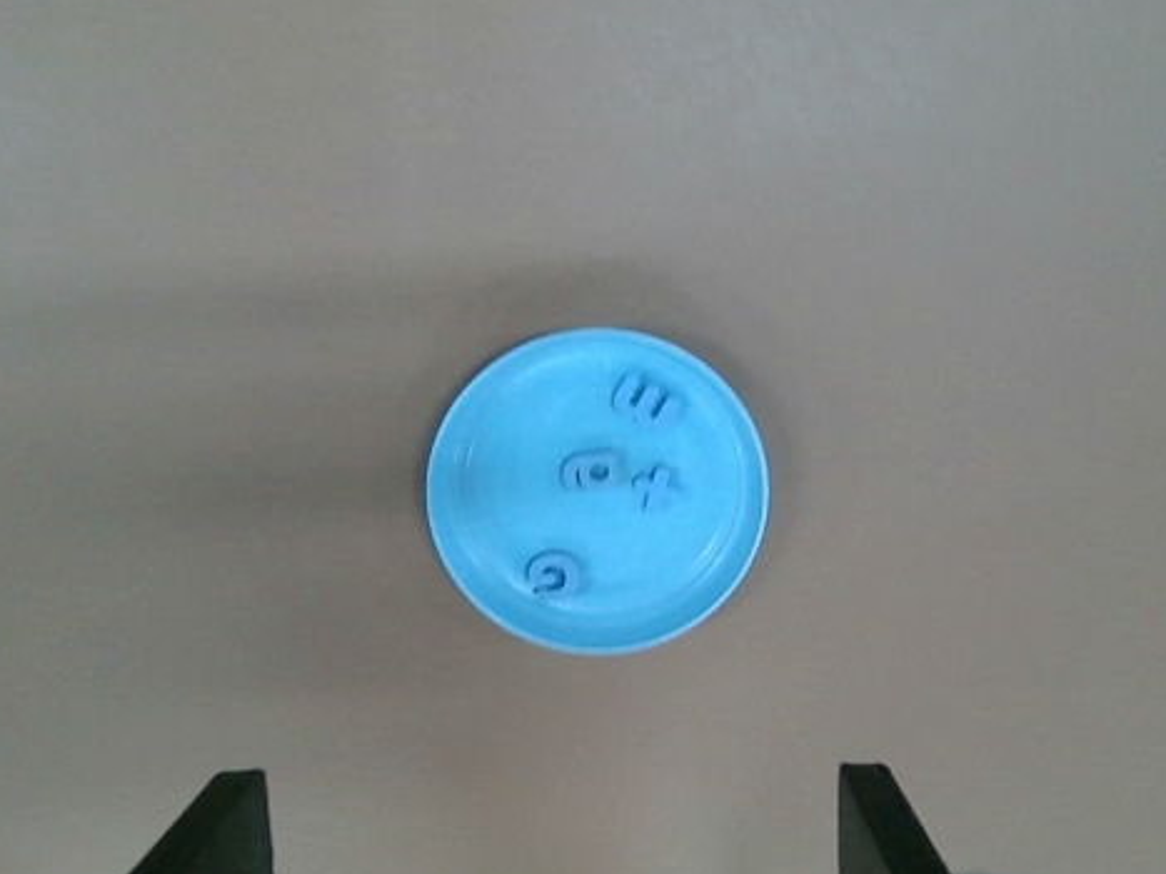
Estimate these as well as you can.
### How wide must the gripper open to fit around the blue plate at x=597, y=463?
The physical width of the blue plate at x=597, y=463 comes out to 7.7 inches.

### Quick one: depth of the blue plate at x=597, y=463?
The depth of the blue plate at x=597, y=463 is 22.5 inches.

